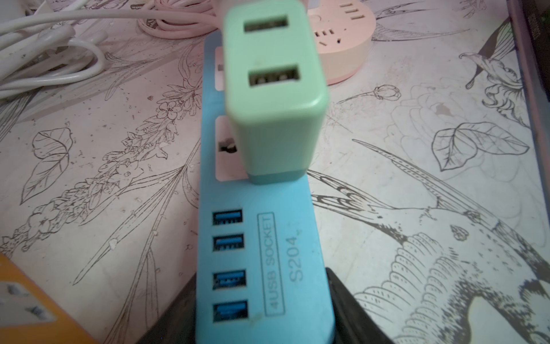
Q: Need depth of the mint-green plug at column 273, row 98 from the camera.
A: 46 millimeters.
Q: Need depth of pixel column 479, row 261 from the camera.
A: 99 millimeters.
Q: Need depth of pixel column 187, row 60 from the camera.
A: 195 millimeters.
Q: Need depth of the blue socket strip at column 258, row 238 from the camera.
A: 68 millimeters.
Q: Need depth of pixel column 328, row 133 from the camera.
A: 143 millimeters.
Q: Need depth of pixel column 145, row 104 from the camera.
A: 166 millimeters.
